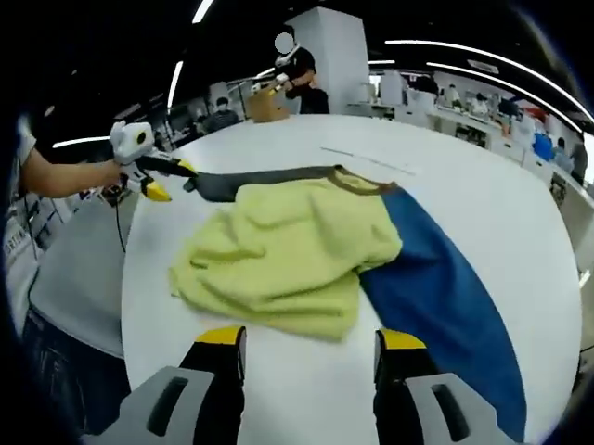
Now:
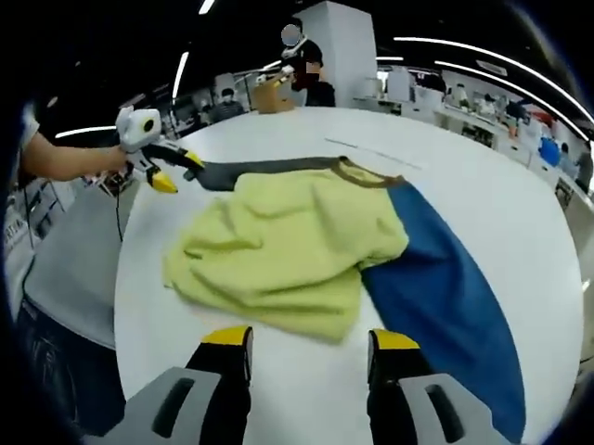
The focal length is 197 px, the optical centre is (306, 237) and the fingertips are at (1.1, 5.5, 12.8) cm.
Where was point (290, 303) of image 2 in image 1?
[293, 307]
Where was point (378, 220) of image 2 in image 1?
[373, 227]
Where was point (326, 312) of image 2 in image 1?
[328, 314]
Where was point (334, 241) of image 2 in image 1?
[332, 248]
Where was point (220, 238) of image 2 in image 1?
[224, 248]
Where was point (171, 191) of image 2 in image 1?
[165, 200]
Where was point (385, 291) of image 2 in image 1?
[382, 293]
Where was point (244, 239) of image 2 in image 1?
[246, 248]
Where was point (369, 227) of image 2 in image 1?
[365, 233]
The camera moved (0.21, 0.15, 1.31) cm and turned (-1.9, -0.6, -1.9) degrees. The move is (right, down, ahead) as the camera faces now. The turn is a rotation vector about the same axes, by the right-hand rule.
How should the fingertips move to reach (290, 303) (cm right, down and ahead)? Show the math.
Same point in image 1: (293, 307)
Lens distortion: small
Corrected for the turn = (293, 307) rotated by (1.9, 0.6, 1.9) degrees = (293, 299)
Parallax in y = 299 - 303 = -4 px, too small to triangulate
Estimated depth ~ 15.4 cm
Right of the camera ~ -1.4 cm
Down from the camera ~ 5.4 cm
Offset = (right, down, depth) - fingertips = (-1.4, 5.4, 15.4) - (1.1, 5.5, 12.8) = (-2.5, -0.1, 2.6) cm
Between the fingers? no
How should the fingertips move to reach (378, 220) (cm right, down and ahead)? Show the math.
Same point in image 1: (373, 227)
Lens distortion: small
Corrected for the turn = (373, 227) rotated by (1.9, 0.6, 1.9) degrees = (376, 223)
Parallax in y = 223 - 220 = 3 px, too small to triangulate
Estimated depth ~ 17.6 cm
Right of the camera ~ 6.7 cm
Down from the camera ~ -1.6 cm
Offset = (right, down, depth) - fingertips = (6.7, -1.6, 17.6) - (1.1, 5.5, 12.8) = (5.6, -7.1, 4.8) cm
Between the fingers? no
